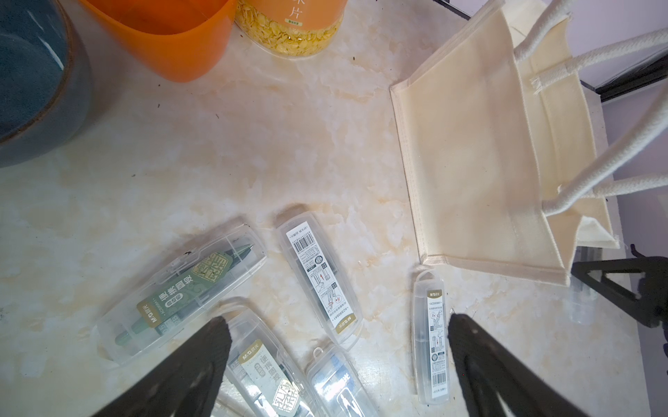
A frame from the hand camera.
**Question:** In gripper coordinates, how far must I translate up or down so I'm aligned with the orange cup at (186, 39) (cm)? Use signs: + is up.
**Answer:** 11.0

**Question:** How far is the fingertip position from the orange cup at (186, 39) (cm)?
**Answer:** 21.5

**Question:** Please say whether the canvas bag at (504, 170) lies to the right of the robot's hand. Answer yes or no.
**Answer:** yes

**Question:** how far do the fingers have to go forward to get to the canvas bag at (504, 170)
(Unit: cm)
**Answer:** 13.1

